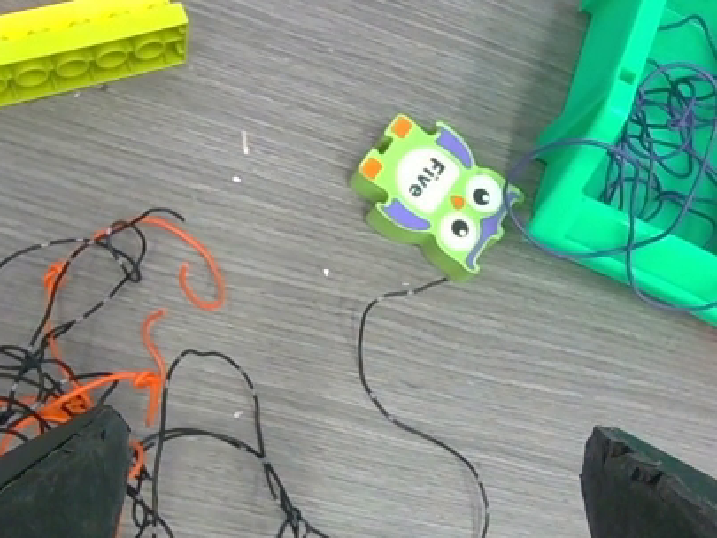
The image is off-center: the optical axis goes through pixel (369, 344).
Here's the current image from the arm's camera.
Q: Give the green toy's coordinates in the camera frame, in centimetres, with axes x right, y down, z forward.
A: [2.8, -6.6, 33.6]
